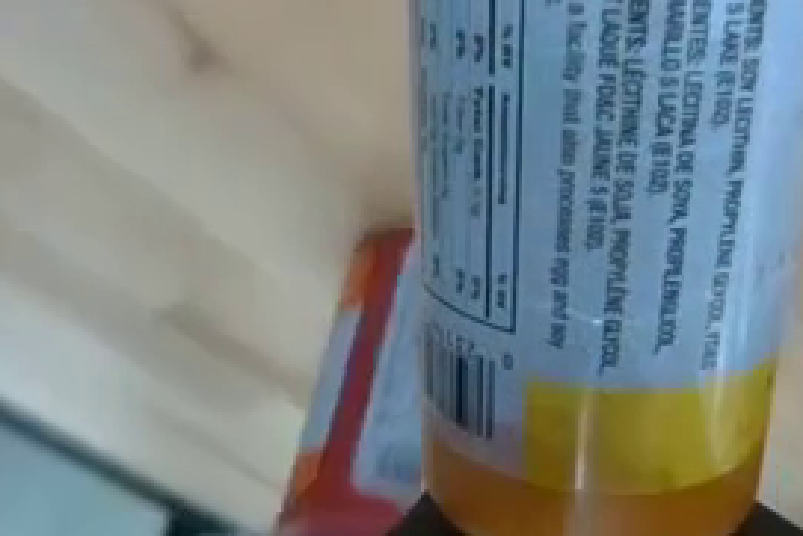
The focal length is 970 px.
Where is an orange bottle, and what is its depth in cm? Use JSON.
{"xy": [611, 179], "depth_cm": 7.1}
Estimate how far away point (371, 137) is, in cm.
20.1
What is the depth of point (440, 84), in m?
0.076
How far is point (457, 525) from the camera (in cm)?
9.2
